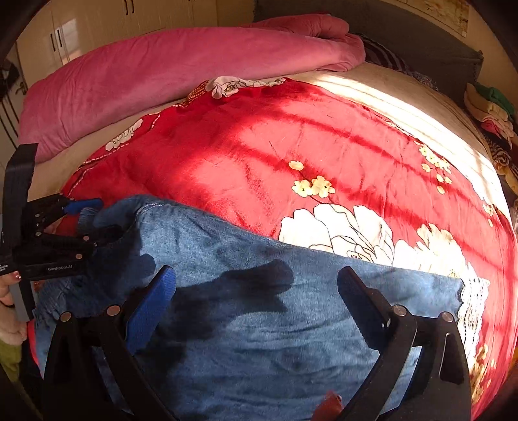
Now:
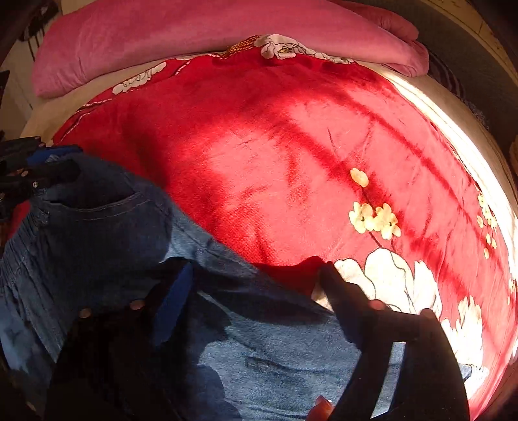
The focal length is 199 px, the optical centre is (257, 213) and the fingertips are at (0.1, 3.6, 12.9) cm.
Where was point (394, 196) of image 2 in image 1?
[326, 170]
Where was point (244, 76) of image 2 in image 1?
[204, 118]
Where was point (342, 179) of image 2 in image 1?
[283, 169]
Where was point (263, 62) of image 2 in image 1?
[215, 103]
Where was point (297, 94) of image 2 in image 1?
[244, 122]
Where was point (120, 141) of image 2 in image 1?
[128, 182]
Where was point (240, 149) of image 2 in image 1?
[213, 168]
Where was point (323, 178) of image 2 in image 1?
[270, 172]
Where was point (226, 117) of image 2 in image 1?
[199, 151]
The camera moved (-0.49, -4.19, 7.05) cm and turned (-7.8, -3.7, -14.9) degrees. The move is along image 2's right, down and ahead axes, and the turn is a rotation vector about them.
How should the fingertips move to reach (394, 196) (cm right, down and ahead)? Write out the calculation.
Match in image 1: (326, 170)
Lens distortion: too large to triangulate
Depth: about 13.7 cm
Right of the camera: about 11.5 cm
Down from the camera: about -1.4 cm
From the fingertips = (right, down, depth) - fingertips = (11.5, -1.4, 13.7) - (0.1, 3.6, 12.9) = (11.4, -5.0, 0.8) cm
Between the fingers? no
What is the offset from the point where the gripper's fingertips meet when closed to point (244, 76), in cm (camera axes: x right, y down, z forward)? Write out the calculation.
Match in image 1: (204, 118)
Lens distortion: too large to triangulate
Depth: about 20.0 cm
Right of the camera: about -1.5 cm
Down from the camera: about -16.6 cm
From the fingertips = (right, down, depth) - fingertips = (-1.5, -16.6, 20.0) - (0.1, 3.6, 12.9) = (-1.6, -20.2, 7.1) cm
Between the fingers? no
